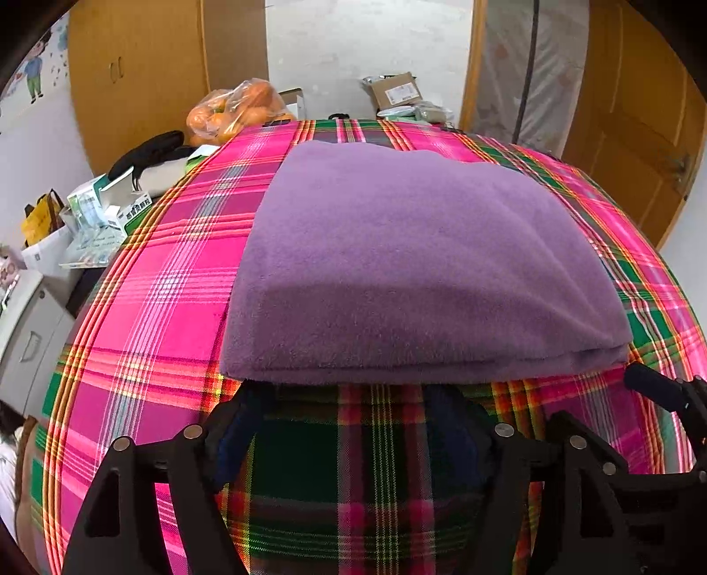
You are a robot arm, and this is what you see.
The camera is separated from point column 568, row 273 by 11.7 centimetres.
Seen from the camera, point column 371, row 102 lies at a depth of 106.1 centimetres.
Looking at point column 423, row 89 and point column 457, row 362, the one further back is point column 423, row 89.
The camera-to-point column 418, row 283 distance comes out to 10.1 centimetres.
